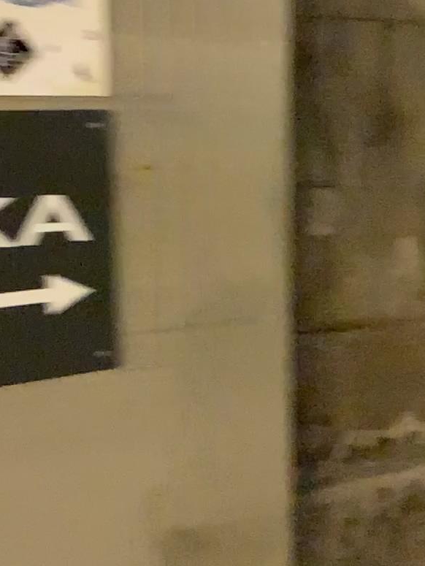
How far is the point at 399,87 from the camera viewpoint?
2209mm

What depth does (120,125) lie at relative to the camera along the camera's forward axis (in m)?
1.77

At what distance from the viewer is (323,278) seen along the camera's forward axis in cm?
216

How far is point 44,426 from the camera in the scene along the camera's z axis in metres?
1.77

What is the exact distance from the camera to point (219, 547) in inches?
78.5

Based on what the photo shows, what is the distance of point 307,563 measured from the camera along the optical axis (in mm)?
2213

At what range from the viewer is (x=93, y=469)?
6.00 ft

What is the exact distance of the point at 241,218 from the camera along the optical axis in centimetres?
194

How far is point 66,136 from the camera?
1728 mm
